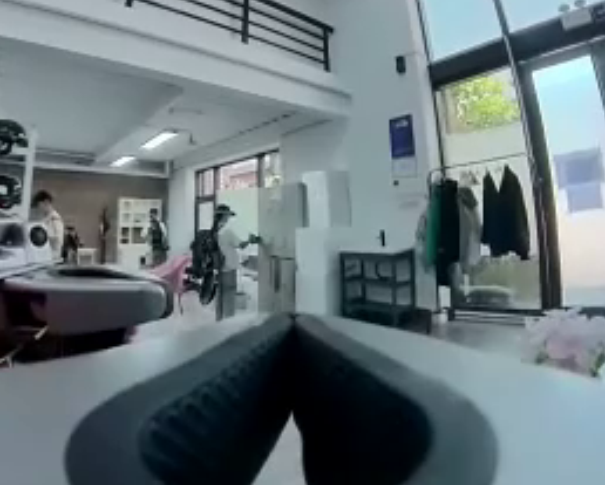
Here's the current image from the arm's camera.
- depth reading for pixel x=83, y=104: 331 centimetres.
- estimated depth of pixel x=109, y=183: 573 centimetres.
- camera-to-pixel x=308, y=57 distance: 349 centimetres.
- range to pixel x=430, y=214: 276 centimetres.
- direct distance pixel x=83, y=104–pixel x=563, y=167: 473 centimetres.
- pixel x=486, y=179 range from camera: 264 centimetres.
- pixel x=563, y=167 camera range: 243 centimetres.
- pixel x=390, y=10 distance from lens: 302 centimetres.
